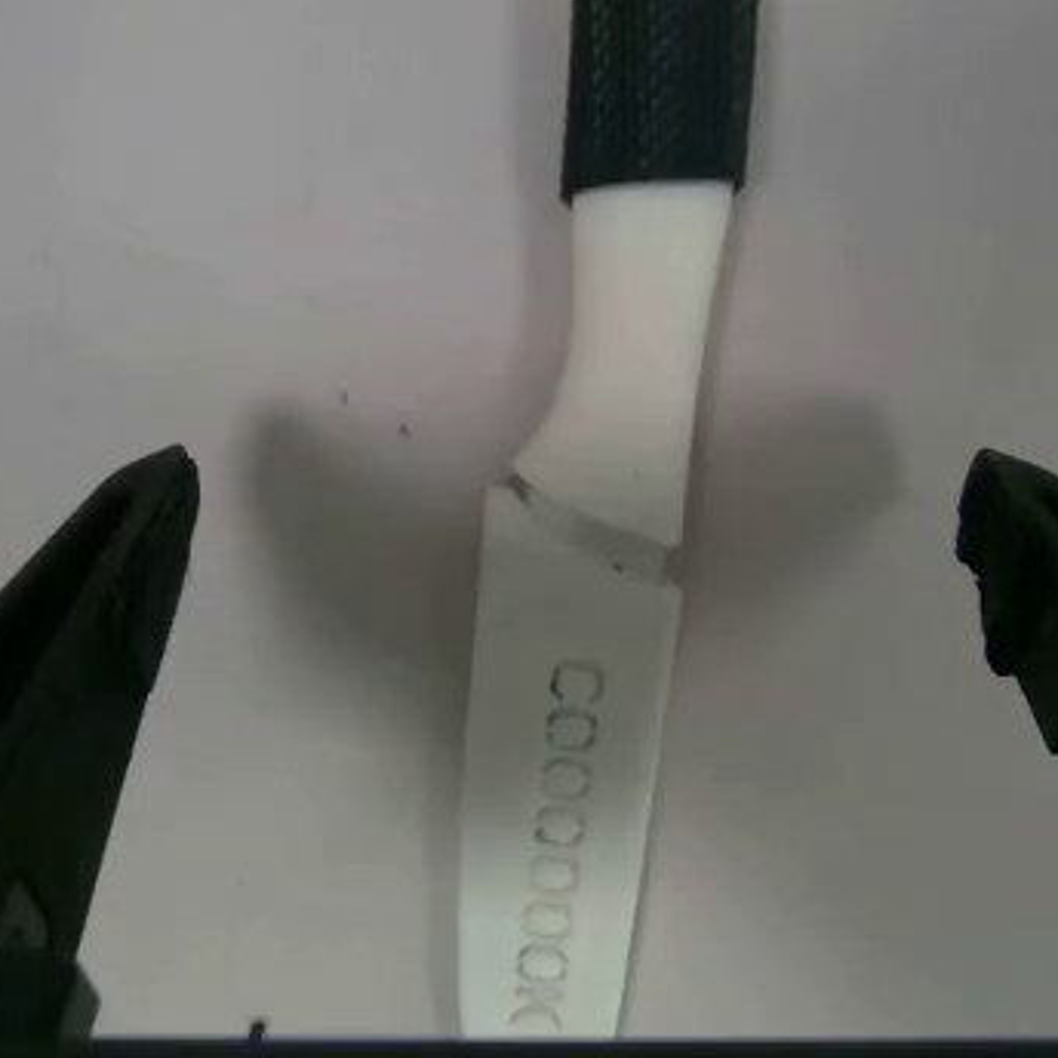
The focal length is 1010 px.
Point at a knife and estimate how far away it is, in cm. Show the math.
Location: (585, 515)
Edges: (511, 479), (682, 504)
Apparent size = √((682 - 511)² + (504 - 479)²) = 173 px
True size ≈ 2.3 cm
Distance from the camera = focal length · true size / apparent size = 1010 · 2.3 / 173 = 13.4 cm
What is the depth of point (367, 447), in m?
0.141
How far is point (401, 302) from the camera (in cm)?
13.8
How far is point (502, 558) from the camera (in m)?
0.134
